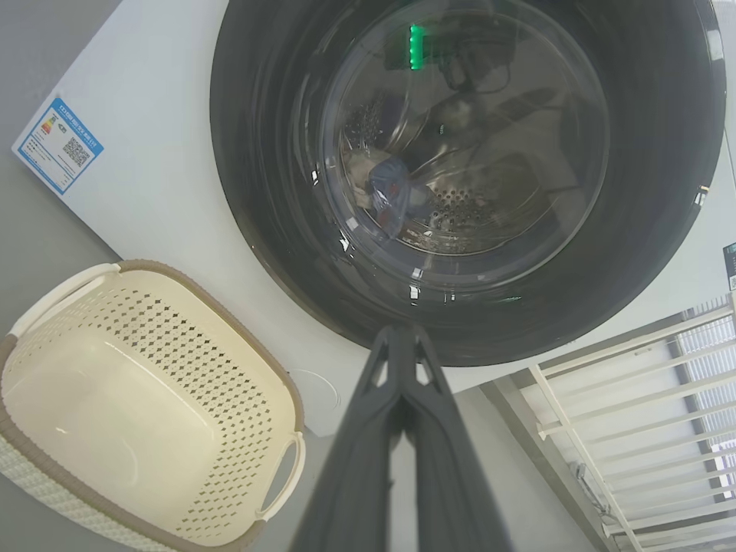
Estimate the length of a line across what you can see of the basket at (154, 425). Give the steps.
Physical span ≈ 28.5 cm
Edge pixels: (24, 315), (265, 520)
Span in pixels = √((265 - 24)² + (520 - 315)²) = 316 px
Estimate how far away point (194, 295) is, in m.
0.43
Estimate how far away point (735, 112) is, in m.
0.34
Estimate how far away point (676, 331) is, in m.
1.37
